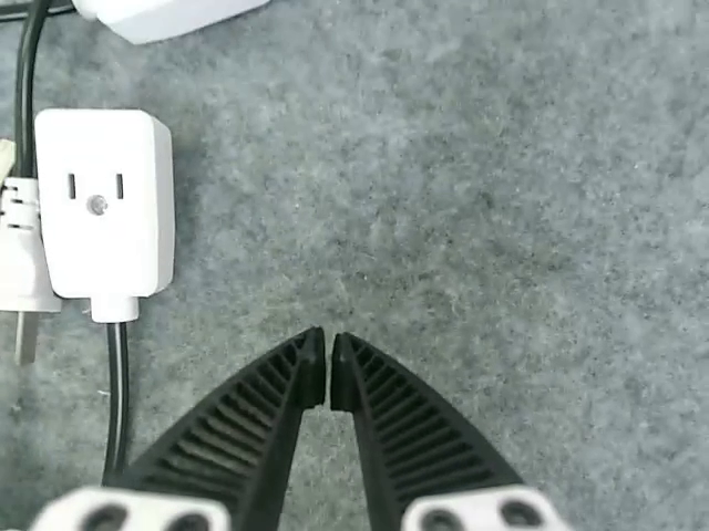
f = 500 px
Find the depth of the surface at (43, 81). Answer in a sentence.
From the lens, the surface at (43, 81) is about 15.7 centimetres away.

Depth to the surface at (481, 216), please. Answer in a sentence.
The surface at (481, 216) has a depth from the camera of 16.5 centimetres.

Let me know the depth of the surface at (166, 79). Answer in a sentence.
The surface at (166, 79) has a depth from the camera of 16.0 centimetres.

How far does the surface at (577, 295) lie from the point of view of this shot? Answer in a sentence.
The depth of the surface at (577, 295) is 16.5 centimetres.

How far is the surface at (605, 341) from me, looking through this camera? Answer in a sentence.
From where the picture was taken, the surface at (605, 341) is about 16.4 centimetres away.

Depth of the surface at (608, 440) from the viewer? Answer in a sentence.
From where the picture was taken, the surface at (608, 440) is about 16.1 centimetres away.

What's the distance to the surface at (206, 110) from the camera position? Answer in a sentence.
The camera sees the surface at (206, 110) at a depth of 16.1 centimetres.

